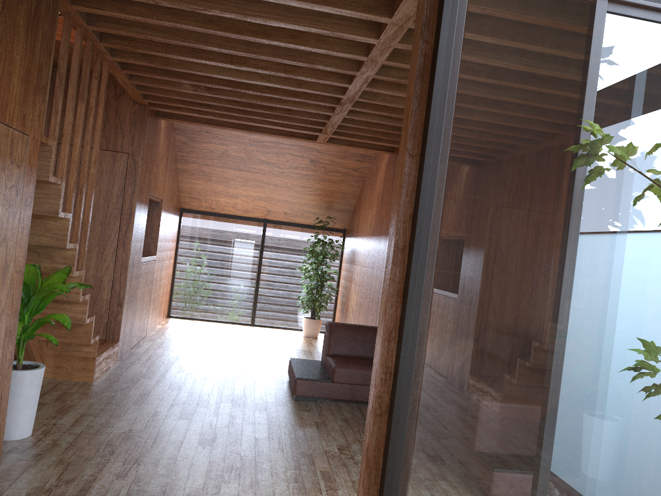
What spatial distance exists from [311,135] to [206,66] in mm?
2016

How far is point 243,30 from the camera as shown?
307cm

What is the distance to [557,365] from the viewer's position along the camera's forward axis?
1.06 m

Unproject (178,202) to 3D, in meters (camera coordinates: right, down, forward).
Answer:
(-2.19, -0.66, 7.77)

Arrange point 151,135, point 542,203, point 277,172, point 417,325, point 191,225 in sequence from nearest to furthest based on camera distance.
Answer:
point 542,203 → point 417,325 → point 151,135 → point 277,172 → point 191,225

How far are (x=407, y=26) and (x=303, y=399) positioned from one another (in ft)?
9.71

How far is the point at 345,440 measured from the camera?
3702 millimetres

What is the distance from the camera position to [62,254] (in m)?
3.53

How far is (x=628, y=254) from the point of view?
897 mm

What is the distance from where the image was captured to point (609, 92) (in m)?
1.00

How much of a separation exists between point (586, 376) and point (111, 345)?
4.61 metres

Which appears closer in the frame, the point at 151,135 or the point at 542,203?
the point at 542,203

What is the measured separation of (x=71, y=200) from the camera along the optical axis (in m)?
3.44

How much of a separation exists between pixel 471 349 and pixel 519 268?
301 millimetres

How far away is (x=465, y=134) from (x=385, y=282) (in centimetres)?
66

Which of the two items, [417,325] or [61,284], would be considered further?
[61,284]

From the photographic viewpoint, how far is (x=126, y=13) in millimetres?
2979

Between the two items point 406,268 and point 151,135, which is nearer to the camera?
point 406,268

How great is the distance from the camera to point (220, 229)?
8185mm

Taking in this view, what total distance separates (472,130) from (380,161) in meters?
4.95

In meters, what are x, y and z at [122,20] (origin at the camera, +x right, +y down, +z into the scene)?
(-1.23, -1.31, 3.24)

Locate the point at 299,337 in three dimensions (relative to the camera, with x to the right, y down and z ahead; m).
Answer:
(-0.54, 1.17, 7.75)

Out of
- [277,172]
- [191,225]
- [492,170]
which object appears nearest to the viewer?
[492,170]
